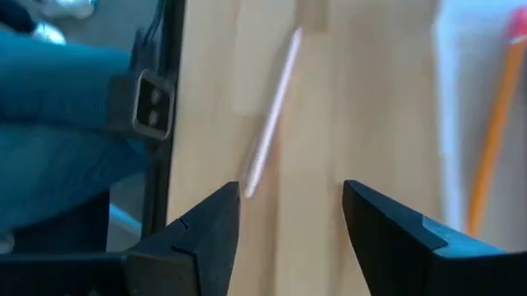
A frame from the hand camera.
How should I move, left or right, to get my gripper in line with the orange pencil at <522, 20>? Answer in a sentence. Answer: To grasp the orange pencil at <522, 20>, the jaws have to slide right.
How far ahead of the fingertips, along the gripper's axis, is the orange pencil at <522, 20>? Answer in a sentence. Answer: Counting only the direction the gripper points, the orange pencil at <522, 20> is ahead of the jaw tips by 5.5 in.
